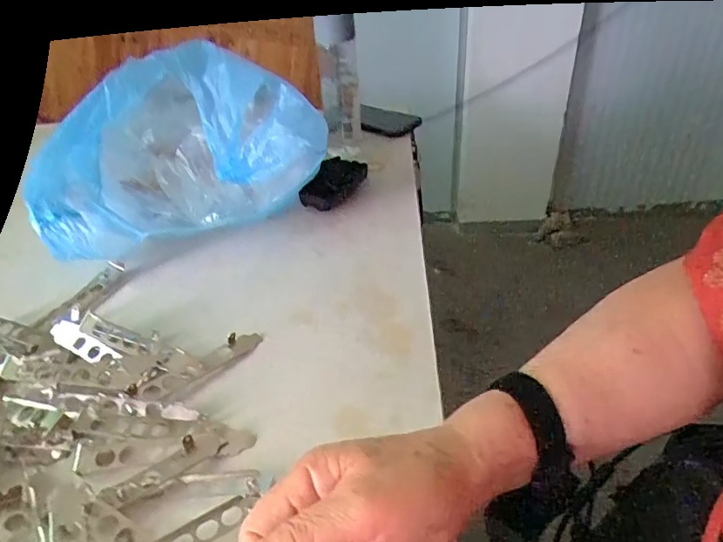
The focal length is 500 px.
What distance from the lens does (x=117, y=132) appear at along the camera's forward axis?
0.608 meters

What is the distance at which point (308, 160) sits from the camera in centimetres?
54.4

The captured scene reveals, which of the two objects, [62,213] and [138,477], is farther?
[62,213]

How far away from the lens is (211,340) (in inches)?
17.47

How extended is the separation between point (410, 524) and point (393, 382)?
167 millimetres

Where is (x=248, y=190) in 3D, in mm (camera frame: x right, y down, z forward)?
(-129, -92, 571)

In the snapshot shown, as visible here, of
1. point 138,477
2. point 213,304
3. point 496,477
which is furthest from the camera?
point 213,304

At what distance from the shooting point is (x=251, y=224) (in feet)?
1.860

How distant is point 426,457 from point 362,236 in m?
0.332

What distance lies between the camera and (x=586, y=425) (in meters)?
0.301

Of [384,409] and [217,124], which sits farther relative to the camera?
[217,124]

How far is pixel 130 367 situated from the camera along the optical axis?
415 mm

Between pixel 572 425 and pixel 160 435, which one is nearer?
pixel 572 425

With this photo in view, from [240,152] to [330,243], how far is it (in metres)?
0.138

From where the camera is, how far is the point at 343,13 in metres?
0.621

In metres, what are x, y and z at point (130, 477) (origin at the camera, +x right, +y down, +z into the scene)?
(-0.158, 0.141, 0.341)

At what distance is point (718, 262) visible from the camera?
307mm

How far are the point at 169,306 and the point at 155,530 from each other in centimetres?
22.1

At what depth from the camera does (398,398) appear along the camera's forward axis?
0.389 metres

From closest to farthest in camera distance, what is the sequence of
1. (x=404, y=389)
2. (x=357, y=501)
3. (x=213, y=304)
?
(x=357, y=501) → (x=404, y=389) → (x=213, y=304)

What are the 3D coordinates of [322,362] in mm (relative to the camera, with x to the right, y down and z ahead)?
(-33, 78, 423)

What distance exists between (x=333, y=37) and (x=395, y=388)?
450mm

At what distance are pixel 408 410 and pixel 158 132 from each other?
46.1 cm
